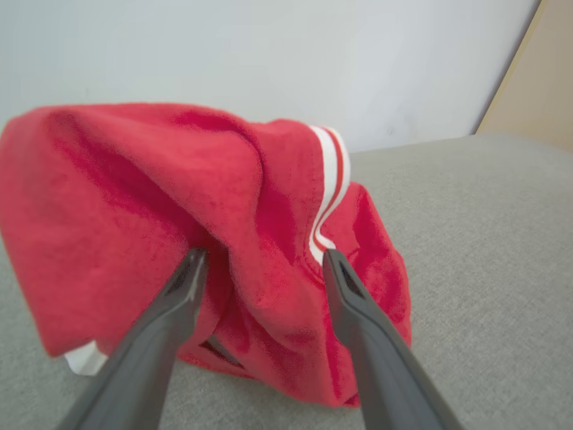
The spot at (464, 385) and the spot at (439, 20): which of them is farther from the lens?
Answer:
The spot at (439, 20)
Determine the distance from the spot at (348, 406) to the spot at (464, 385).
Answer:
~6.0 centimetres
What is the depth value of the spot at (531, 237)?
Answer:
~26.1 centimetres
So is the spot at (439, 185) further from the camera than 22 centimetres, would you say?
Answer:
Yes
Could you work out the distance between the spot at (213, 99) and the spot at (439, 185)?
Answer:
~38.8 centimetres
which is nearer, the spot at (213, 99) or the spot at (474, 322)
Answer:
The spot at (474, 322)
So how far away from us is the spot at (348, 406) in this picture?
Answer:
~12.7 centimetres
